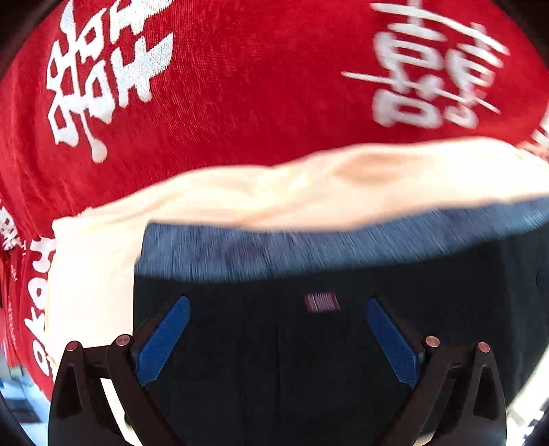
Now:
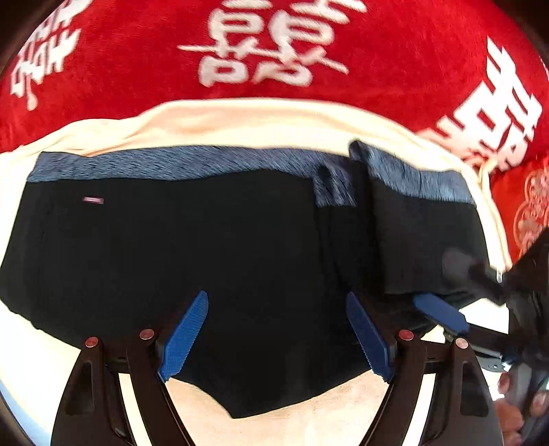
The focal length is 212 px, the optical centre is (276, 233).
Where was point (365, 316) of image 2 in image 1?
on the gripper
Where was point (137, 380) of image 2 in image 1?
on the gripper
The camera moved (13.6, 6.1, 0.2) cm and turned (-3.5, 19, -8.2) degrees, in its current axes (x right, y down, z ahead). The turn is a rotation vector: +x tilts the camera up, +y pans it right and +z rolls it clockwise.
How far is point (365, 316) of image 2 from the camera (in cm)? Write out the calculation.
Match in image 1: it moves with the camera, so can't triangulate
Depth ≈ 8.6 cm
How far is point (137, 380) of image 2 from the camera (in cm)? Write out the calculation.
Match in image 1: it moves with the camera, so can't triangulate
Depth ≈ 4.4 cm
